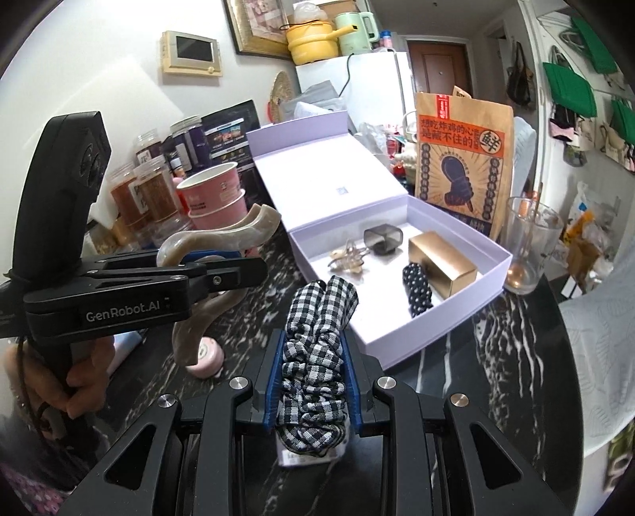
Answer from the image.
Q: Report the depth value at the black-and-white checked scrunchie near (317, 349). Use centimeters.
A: 10.2
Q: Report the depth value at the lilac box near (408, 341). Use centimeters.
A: 21.2
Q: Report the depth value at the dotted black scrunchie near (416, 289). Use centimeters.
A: 26.0
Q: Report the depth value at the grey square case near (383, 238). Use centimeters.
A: 33.4
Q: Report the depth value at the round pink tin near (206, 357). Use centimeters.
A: 24.9
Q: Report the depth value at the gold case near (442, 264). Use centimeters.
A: 26.5
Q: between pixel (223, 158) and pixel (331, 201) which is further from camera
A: pixel (223, 158)
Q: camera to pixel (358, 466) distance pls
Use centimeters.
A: 15.4
